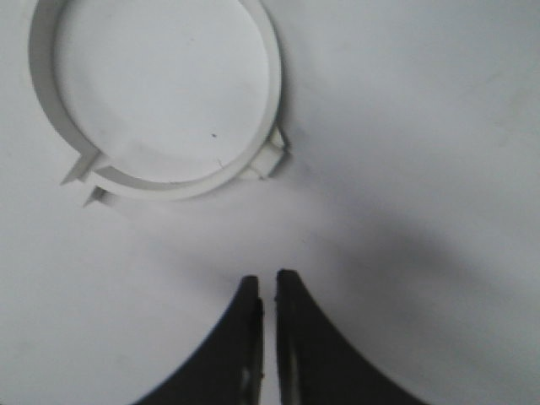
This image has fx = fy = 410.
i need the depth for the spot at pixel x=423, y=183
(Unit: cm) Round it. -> 22 cm.
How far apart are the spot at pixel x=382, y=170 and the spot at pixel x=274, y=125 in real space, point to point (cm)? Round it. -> 6 cm.
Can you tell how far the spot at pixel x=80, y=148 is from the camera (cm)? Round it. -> 21 cm.
